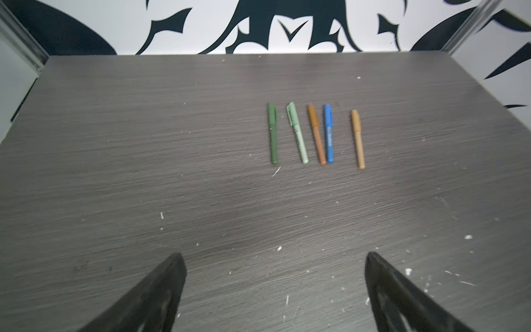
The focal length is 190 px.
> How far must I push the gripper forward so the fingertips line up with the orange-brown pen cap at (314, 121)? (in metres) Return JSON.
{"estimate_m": 0.314}
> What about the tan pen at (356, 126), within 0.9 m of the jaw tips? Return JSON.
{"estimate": true}
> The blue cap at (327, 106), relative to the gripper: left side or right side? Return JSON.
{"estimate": "right"}
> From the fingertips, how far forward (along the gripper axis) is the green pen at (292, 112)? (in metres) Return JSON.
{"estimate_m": 0.328}
